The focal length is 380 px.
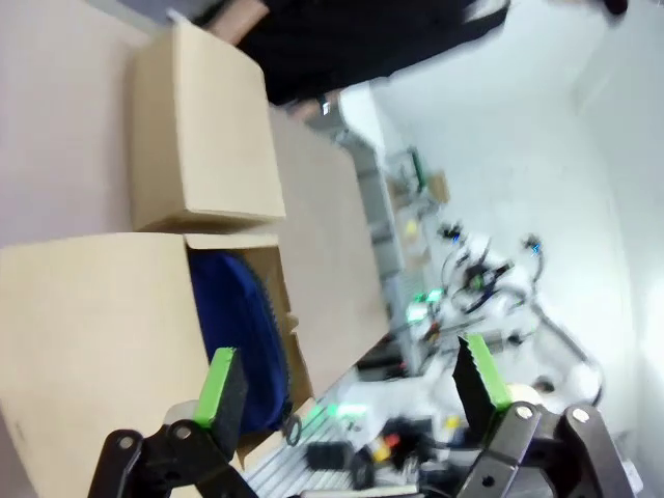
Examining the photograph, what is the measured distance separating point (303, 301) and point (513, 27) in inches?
107.08

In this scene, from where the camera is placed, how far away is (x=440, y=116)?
3414 millimetres

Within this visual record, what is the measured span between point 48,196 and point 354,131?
124.1 centimetres

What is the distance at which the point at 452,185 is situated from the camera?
3360 millimetres

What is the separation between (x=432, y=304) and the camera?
7.263 ft

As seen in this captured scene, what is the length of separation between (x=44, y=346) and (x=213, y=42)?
40.1 cm

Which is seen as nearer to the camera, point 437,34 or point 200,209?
point 200,209

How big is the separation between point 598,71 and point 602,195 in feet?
3.65

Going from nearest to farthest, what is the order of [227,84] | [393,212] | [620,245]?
[227,84] → [393,212] → [620,245]

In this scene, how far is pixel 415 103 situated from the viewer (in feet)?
10.54

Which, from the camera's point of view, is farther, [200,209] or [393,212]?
[393,212]

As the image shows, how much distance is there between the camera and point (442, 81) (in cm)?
290.0

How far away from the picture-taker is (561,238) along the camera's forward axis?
290.0 cm

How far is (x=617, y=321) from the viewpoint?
2.62 meters

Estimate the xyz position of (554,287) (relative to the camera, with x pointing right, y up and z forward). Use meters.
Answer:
(1.963, -0.295, 2.913)

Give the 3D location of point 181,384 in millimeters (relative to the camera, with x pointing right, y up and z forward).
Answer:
(-128, -111, 290)

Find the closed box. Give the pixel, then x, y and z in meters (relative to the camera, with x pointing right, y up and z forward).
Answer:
(201, 144), at (-0.138, 0.116, 0.372)

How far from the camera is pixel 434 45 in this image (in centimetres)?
67.5

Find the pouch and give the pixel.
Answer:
[243,341]
